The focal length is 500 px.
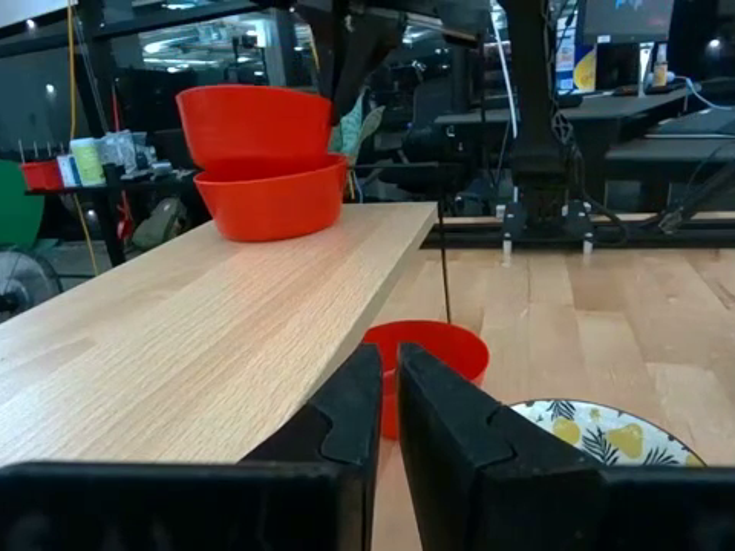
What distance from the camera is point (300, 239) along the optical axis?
0.366 m

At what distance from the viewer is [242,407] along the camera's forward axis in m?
0.176

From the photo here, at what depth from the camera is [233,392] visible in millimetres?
185

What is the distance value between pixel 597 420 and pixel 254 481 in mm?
313

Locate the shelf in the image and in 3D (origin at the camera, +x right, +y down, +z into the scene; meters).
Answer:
(156, 331), at (-0.106, 0.028, 0.244)

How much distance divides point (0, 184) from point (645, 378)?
364.8cm

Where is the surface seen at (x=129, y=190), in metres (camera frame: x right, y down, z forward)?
(-1.462, -0.521, 2.966)

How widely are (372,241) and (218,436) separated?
208 mm

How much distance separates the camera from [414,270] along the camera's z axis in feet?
2.273

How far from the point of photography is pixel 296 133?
36.1 cm

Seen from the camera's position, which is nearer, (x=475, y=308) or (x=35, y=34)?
(x=475, y=308)

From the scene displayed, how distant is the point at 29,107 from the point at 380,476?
475.0 cm

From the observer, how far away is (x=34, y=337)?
0.252 meters

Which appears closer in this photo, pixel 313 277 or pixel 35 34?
pixel 313 277

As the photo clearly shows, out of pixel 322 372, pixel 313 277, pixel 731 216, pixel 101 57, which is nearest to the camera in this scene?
pixel 322 372

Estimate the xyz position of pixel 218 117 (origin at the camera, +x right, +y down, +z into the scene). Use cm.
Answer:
(-10.6, -11.2, 34.5)

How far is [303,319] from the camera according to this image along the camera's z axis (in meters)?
0.239

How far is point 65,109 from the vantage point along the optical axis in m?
3.832
